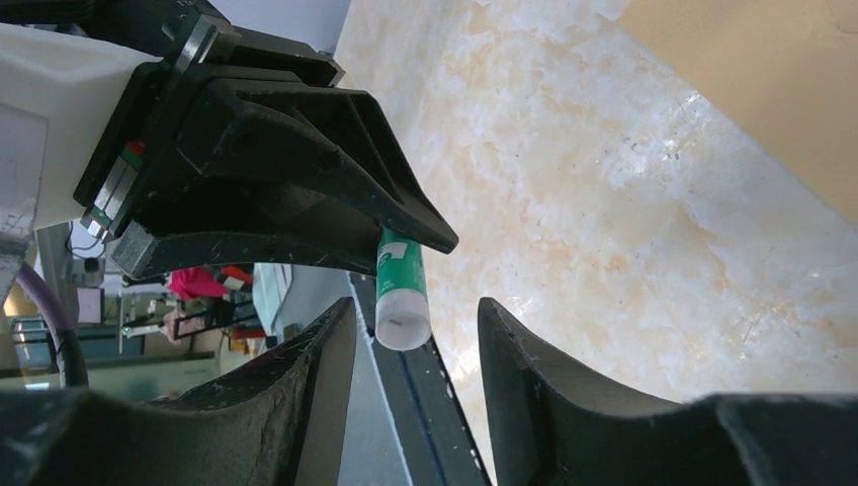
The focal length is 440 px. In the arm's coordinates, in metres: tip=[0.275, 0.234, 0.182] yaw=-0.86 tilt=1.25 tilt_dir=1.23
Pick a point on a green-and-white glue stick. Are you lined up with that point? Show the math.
Green-and-white glue stick: pixel (403, 329)
Spot straight below the gripper: (423, 306)
Offset right in the image ≈ -0.007 m
Offset up in the image ≈ -0.008 m
Image right, in the arm's axes = (cos(yaw), sin(yaw)) = (cos(-0.86), sin(-0.86)) = (0.652, -0.758)
Image up, in the arm's axes = (-sin(yaw), cos(yaw)) = (0.758, 0.652)
Move = offset right · image right + offset up · image up = -0.007 · (0.652, -0.758) + (-0.008) · (0.758, 0.652) = (-0.011, 0.000) m
New position = tip + move = (0.275, 0.234) + (-0.011, 0.000) = (0.264, 0.234) m
Length of the move = √((-0.011)² + 0.000²) = 0.011 m
Lined up (within 0.02 m)? 0.011 < 0.02, so yes
